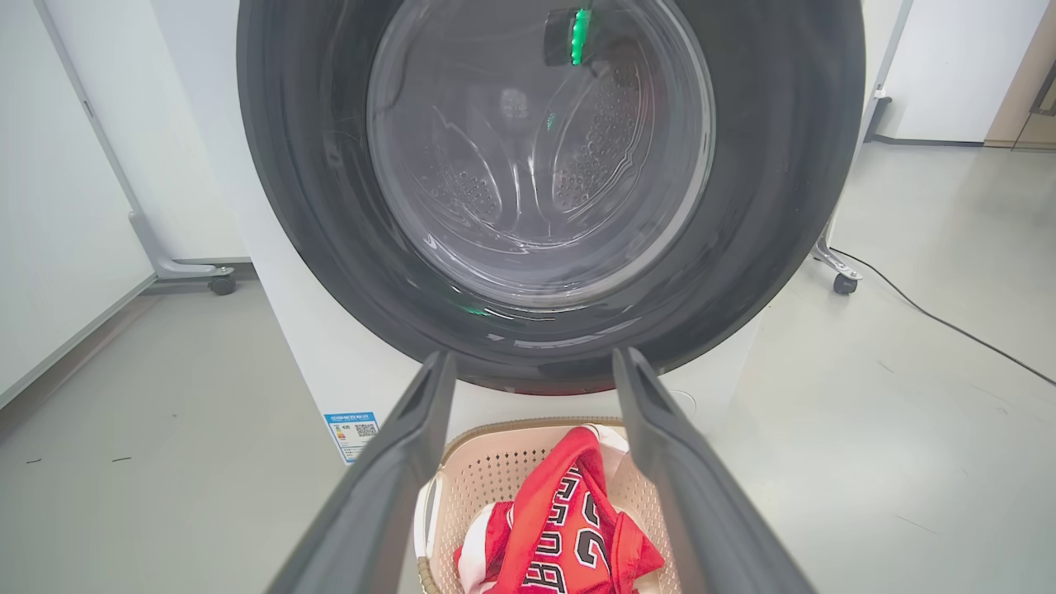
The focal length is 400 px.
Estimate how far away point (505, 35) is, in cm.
33.0
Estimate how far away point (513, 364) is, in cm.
42.0
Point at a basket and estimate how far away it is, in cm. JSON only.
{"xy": [492, 456], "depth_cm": 47.1}
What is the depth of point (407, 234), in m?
0.405
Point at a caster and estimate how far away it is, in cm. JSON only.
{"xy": [845, 285], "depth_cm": 114.5}
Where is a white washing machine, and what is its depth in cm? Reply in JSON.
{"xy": [566, 248], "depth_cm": 42.9}
